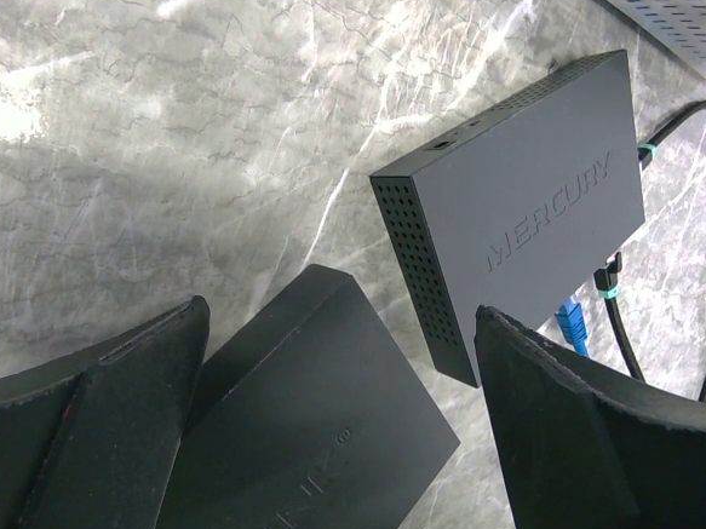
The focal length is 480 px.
Compute the depth of the point at [108, 35] in camera coordinates.
=> approx. 5.0 inches
please estimate depth for the point at [294, 340]
=> approx. 5.7 inches
Say the depth of the point at [122, 73].
=> approx. 5.2 inches
Along the viewing direction, how far away is the point at [91, 257]?
=> approx. 5.3 inches
Pick the farther one: the point at [675, 477] or the point at [539, 412].
=> the point at [539, 412]
What's the 3D distance the point at [122, 73] to the point at [91, 257]?
=> approx. 2.1 inches
Tell me the distance from the camera to the point at [214, 195].
=> approx. 6.0 inches
